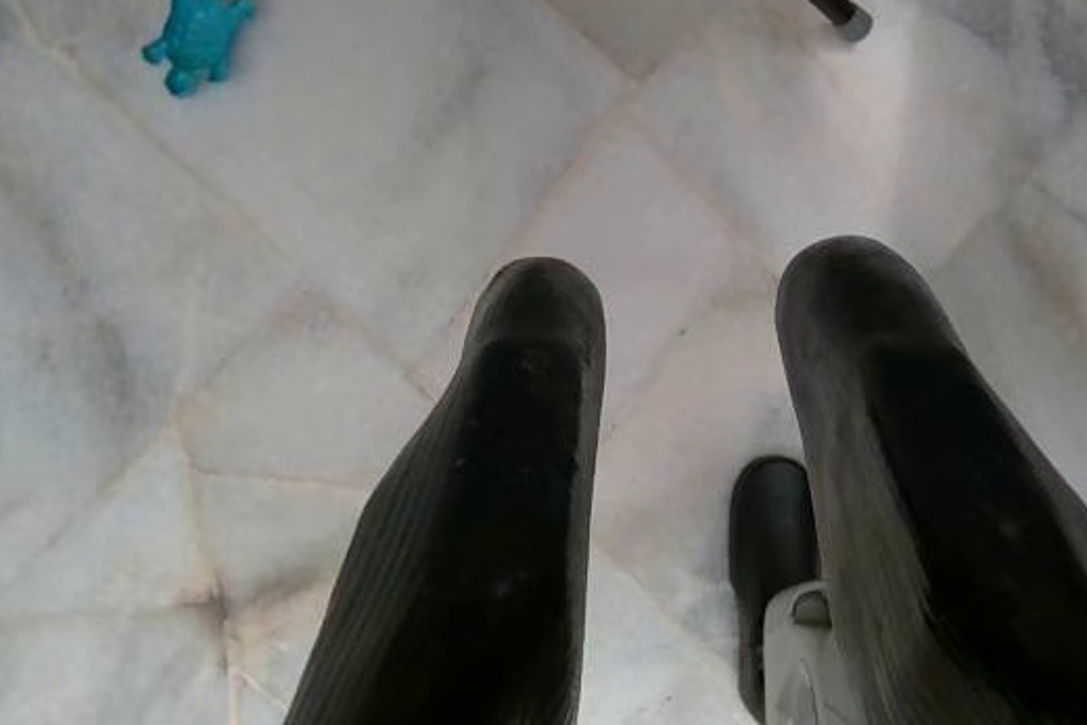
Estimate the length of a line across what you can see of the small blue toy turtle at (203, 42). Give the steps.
Physical size ≈ 6.1 cm
Edge pixels: (161, 25), (232, 54)
Size in pixels = √((232 - 161)² + (54 - 25)²) = 77 px
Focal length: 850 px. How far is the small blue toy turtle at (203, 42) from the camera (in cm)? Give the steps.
Distance = focal length × physical size / size in pixels = 850 × 6.1 / 77 = 67.3 cm
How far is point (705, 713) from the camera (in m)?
0.64
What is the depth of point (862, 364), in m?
0.08
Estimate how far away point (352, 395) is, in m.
0.65
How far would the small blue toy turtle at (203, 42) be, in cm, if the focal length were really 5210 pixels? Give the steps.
Distance = focal length × physical size / size in pixels = 5210 × 6.1 / 77 = 412.7 cm
